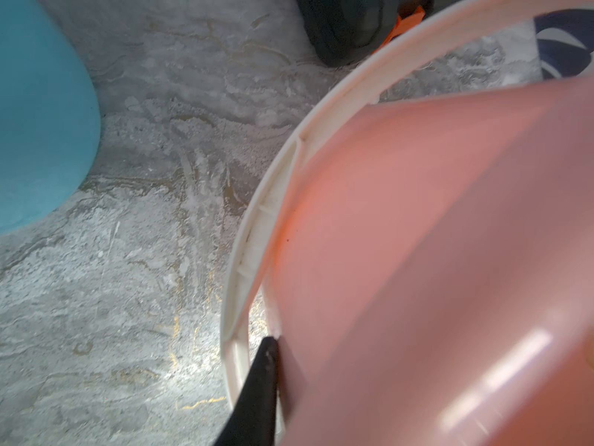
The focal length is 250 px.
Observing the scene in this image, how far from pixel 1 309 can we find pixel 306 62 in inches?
13.35

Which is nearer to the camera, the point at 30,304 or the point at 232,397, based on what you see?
the point at 232,397

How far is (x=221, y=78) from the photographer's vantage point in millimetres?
234

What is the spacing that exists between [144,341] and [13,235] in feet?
0.433

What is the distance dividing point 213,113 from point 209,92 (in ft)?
0.061

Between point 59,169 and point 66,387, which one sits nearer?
point 59,169

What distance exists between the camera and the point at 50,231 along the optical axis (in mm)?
204

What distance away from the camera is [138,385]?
0.228 meters

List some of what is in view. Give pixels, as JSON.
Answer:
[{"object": "white handle", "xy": [249, 251]}]

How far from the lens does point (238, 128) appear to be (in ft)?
0.792

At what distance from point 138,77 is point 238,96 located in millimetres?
87

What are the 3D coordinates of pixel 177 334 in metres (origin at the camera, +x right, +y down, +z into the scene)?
(-0.112, 0.097, 0.235)

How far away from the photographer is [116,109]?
0.693ft

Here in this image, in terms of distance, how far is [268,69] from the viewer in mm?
246

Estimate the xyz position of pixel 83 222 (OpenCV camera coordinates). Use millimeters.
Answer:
(-183, 0, 210)

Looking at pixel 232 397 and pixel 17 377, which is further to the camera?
pixel 17 377

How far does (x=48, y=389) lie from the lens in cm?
21.0

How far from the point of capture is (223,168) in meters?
0.240
